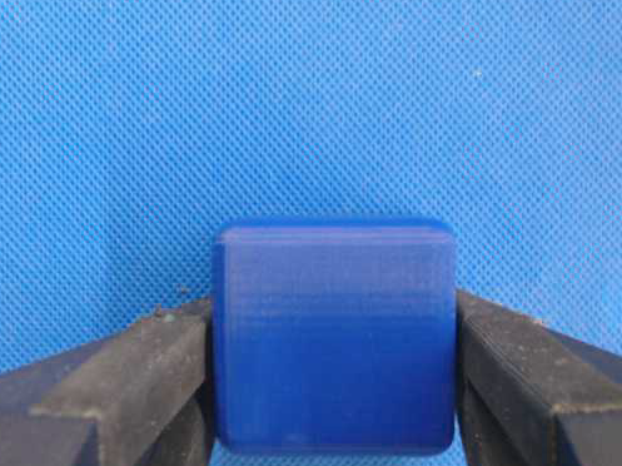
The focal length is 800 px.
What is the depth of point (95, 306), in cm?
17.4
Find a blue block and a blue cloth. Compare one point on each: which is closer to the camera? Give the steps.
Blue block: at (336, 337), depth ~ 13.7 cm
Blue cloth: at (567, 122), depth ~ 17.0 cm
Comparison: 13.7 < 17.0
Answer: blue block
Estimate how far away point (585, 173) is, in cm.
17.1
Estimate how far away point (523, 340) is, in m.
0.124
